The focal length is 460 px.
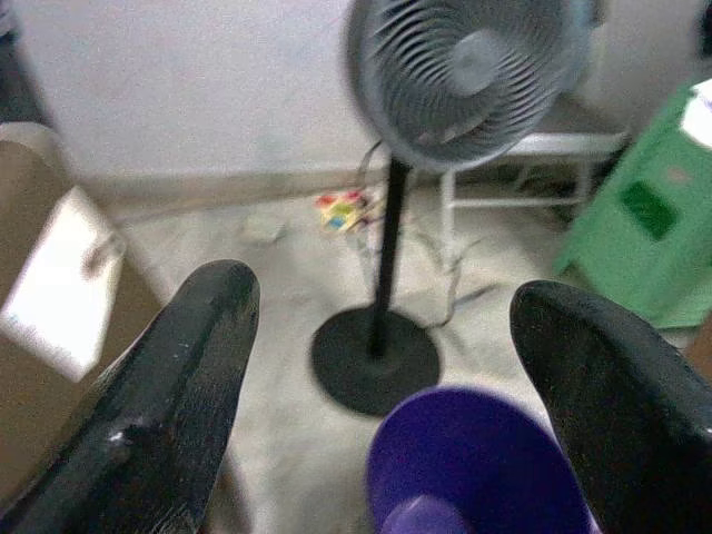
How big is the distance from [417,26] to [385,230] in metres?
0.355

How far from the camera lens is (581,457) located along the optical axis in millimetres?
77

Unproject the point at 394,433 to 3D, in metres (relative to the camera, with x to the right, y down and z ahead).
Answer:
(0.048, 0.223, 0.617)

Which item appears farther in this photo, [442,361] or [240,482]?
[442,361]

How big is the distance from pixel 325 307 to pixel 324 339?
0.365ft

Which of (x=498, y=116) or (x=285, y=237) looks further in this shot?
(x=285, y=237)

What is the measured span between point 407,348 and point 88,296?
2.620 feet

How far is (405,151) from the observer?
522 millimetres

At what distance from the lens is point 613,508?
69 mm

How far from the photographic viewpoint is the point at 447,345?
1029 millimetres

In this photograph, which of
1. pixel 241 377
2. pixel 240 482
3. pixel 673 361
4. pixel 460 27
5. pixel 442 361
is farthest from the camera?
pixel 442 361

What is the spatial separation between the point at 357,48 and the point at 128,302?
1.065ft

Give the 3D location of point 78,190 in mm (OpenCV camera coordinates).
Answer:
(-171, -48, 276)

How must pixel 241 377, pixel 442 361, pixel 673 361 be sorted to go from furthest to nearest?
1. pixel 442 361
2. pixel 241 377
3. pixel 673 361

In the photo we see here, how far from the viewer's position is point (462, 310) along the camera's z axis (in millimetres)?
1109

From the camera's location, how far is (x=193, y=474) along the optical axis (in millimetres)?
68

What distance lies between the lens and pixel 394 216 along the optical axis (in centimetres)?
73.6

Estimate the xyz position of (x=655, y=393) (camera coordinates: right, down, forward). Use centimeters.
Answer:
(4.0, 1.7, 6.0)

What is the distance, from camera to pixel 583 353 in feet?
0.249

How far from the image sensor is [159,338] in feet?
0.223

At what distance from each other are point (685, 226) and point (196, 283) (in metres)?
1.039

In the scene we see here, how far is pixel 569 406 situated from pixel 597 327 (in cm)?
1.7

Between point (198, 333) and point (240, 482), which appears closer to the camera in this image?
point (198, 333)
